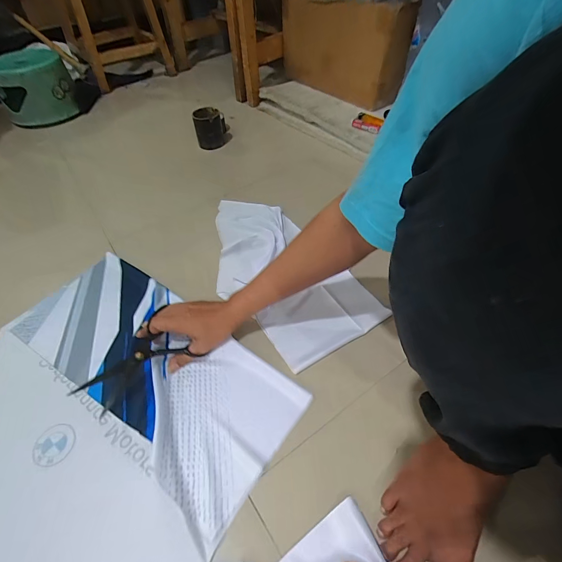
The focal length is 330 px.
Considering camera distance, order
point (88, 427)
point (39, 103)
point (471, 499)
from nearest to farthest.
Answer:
point (471, 499), point (88, 427), point (39, 103)

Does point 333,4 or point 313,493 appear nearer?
point 313,493

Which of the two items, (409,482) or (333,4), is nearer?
(409,482)

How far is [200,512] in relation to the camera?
0.424 meters

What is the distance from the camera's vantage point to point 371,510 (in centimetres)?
42.7

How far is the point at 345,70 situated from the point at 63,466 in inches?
50.08

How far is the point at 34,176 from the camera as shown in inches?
37.34

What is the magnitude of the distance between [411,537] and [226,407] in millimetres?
288

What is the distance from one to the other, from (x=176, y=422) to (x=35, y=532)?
201mm

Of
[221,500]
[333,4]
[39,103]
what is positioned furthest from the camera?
[39,103]

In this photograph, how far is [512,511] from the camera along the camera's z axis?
402 mm

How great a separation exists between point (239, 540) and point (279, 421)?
0.488 ft

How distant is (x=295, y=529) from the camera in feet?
1.368

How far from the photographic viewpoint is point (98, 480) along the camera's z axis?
0.450 metres

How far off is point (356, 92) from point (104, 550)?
54.79 inches

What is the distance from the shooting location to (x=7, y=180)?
3.036 ft

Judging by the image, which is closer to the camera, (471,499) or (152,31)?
(471,499)

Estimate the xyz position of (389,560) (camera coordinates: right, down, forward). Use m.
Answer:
(0.126, 0.324, 0.380)

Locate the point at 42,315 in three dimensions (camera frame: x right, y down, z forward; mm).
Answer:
(-450, 65, 620)

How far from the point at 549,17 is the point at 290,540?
52.4 cm

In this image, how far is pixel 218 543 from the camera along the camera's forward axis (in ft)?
1.317

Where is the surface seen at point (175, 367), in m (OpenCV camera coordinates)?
(-0.175, 0.144, 0.548)

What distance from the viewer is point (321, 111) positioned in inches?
40.29
